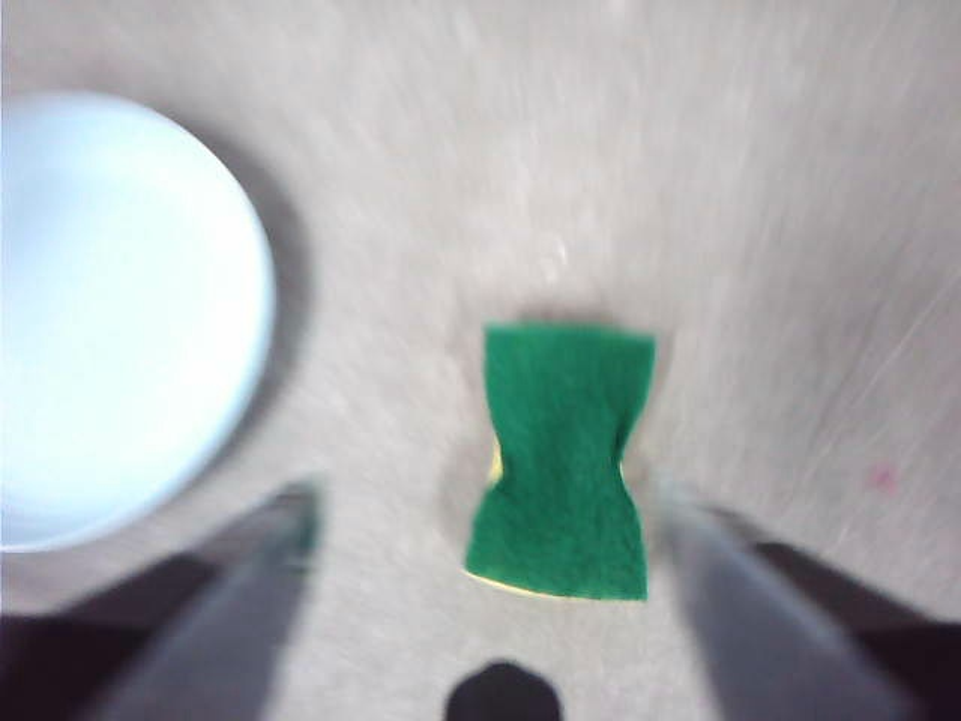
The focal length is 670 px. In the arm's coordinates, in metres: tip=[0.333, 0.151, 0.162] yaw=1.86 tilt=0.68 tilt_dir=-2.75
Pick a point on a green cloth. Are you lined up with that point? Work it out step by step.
Green cloth: pixel (568, 518)
Spot straight below the gripper: (517, 531)
Offset right in the picture ≈ 0.020 m
Offset up in the picture ≈ 0.003 m
Picture right, in the arm's axes = (cos(yaw), sin(yaw)) = (cos(1.86), sin(1.86)) = (-0.285, 0.958)
Picture up, in the arm's axes = (-sin(yaw), cos(yaw)) = (-0.958, -0.285)
Move = offset right × picture right + offset up × picture up = 0.020 × (-0.285, 0.958) + 0.003 × (-0.958, -0.285) = (-0.009, 0.018) m
New position = tip + move = (0.333, 0.151) + (-0.009, 0.018) = (0.324, 0.169) m
Distance to move = √((-0.009)² + 0.018²) = 0.02012 m
Lined up (within 0.02 m)? 0.02012 ≥ 0.02, so no
